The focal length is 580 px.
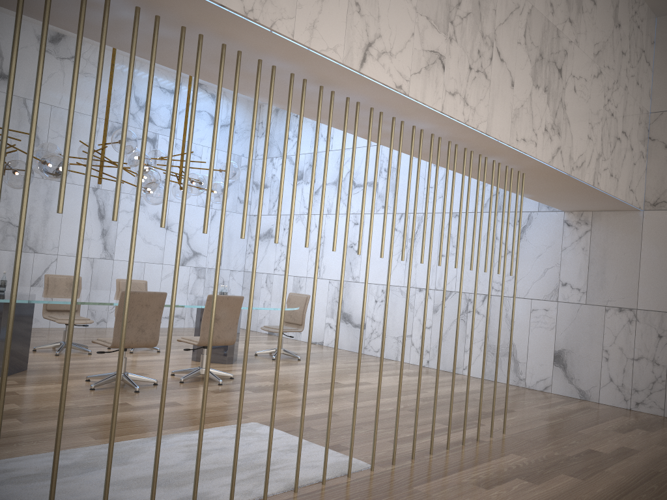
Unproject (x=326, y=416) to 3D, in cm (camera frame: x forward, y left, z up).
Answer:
(539, 7, -156)

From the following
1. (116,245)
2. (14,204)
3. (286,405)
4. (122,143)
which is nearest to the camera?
(122,143)

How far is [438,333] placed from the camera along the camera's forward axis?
9.18 metres

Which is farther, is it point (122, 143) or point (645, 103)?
point (645, 103)

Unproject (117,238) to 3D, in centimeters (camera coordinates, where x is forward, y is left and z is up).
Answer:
(1064, 398, 21)

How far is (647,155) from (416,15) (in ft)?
16.4

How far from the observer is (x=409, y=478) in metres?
3.89

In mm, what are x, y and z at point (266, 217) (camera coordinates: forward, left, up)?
(12419, 1449, 693)

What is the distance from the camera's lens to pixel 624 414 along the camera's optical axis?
22.5 feet

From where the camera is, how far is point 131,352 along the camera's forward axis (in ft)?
26.3

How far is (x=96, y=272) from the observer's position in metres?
10.4

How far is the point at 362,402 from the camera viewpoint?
20.3ft

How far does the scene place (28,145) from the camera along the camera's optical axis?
7.63ft

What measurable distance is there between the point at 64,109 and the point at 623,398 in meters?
9.64

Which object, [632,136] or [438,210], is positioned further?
[438,210]

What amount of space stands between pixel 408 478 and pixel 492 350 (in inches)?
196

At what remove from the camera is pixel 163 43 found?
10.4 feet

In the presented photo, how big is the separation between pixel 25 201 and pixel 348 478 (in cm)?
261

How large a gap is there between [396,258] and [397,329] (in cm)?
119

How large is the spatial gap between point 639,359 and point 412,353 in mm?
3430

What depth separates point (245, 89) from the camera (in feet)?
12.7

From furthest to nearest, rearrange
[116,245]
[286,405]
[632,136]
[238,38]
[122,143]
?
[116,245] → [632,136] → [286,405] → [238,38] → [122,143]

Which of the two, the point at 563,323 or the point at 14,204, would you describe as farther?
the point at 14,204
